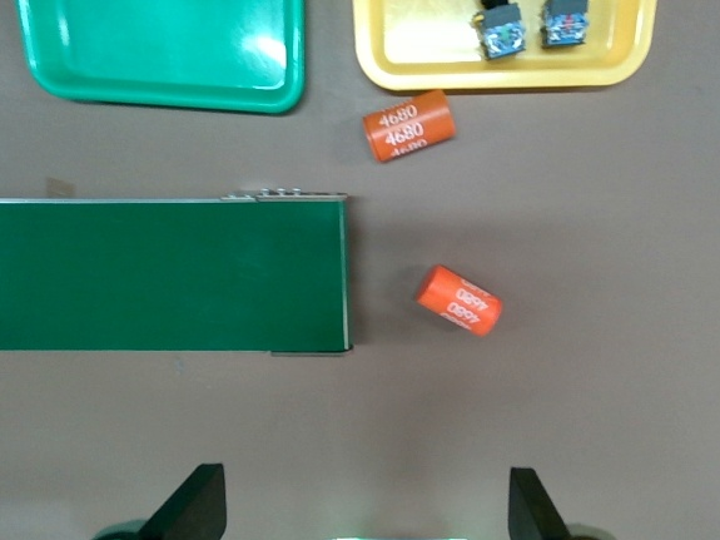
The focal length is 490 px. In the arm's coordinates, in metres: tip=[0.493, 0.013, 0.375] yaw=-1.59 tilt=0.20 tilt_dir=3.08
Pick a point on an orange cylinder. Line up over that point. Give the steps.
Orange cylinder: pixel (446, 293)
Spot straight below the gripper: (392, 250)
Gap right in the picture ≈ 0.055 m
Gap up in the picture ≈ -0.036 m
Picture right, in the arm's axes = (cos(yaw), sin(yaw)) = (cos(-1.59), sin(-1.59)) = (-0.019, -1.000)
Picture up, in the arm's axes = (-sin(yaw), cos(yaw)) = (1.000, -0.019)
Move = gap right · picture right + gap up · picture up = 0.055 · (-0.019, -1.000) + (-0.036) · (1.000, -0.019) = (-0.037, -0.054) m
New position = tip + move = (0.493, 0.013) + (-0.037, -0.054) = (0.456, -0.041) m
Length of the move = √((-0.037)² + (-0.054)²) = 0.065 m
Lined up before moving (within 0.02 m)? 0.065 ≥ 0.02, so no
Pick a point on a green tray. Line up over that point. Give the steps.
Green tray: pixel (229, 55)
Spot straight below the gripper: (392, 250)
Gap right in the picture ≈ -0.153 m
Gap up in the picture ≈ 0.192 m
Picture right, in the arm's axes = (cos(yaw), sin(yaw)) = (cos(-1.59), sin(-1.59)) = (-0.019, -1.000)
Picture up, in the arm's axes = (-sin(yaw), cos(yaw)) = (1.000, -0.019)
Move = gap right · picture right + gap up · picture up = -0.153 · (-0.019, -1.000) + 0.192 · (1.000, -0.019) = (0.195, 0.149) m
New position = tip + move = (0.493, 0.013) + (0.195, 0.149) = (0.688, 0.162) m
Length of the move = √(0.195² + 0.149²) = 0.245 m
Lined up before moving (within 0.02 m)? 0.245 ≥ 0.02, so no
